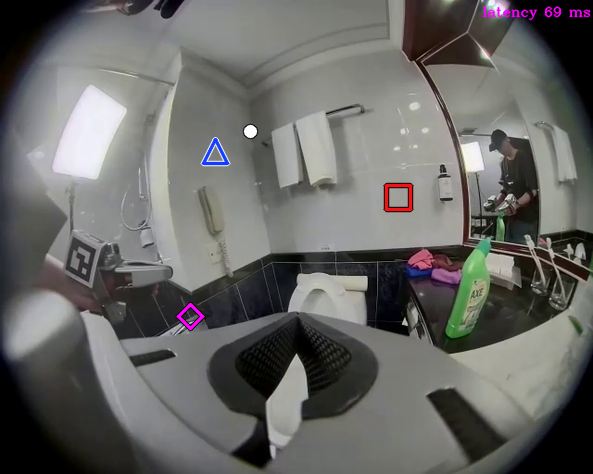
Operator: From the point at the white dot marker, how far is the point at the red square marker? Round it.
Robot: 103 cm
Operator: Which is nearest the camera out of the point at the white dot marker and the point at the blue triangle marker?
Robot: the point at the blue triangle marker
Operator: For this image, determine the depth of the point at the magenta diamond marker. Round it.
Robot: 60 cm
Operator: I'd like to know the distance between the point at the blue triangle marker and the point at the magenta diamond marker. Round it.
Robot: 90 cm
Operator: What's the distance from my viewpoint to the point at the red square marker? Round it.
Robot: 57 cm
